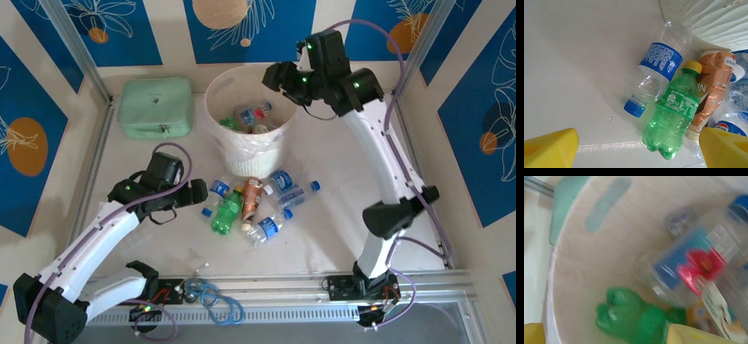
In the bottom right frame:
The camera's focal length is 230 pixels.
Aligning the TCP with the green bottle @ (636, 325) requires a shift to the right.
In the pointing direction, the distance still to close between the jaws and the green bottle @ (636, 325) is 14.0 cm.
